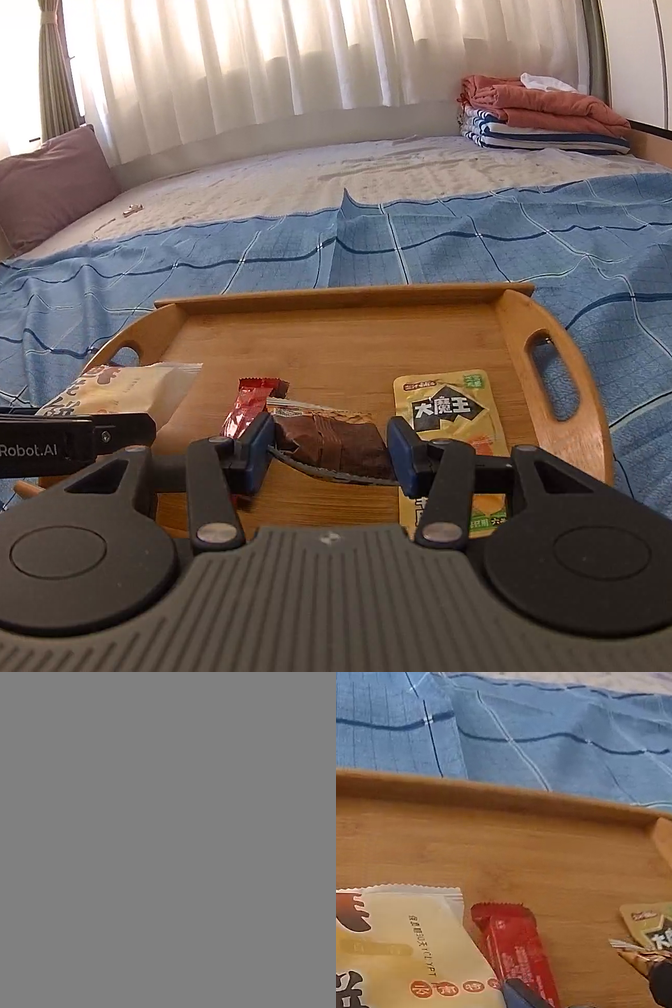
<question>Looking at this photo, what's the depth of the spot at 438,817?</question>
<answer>approx. 32.3 cm</answer>
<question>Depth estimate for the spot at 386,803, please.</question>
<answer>approx. 31.6 cm</answer>
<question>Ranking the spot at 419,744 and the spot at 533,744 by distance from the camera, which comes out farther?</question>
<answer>the spot at 533,744</answer>
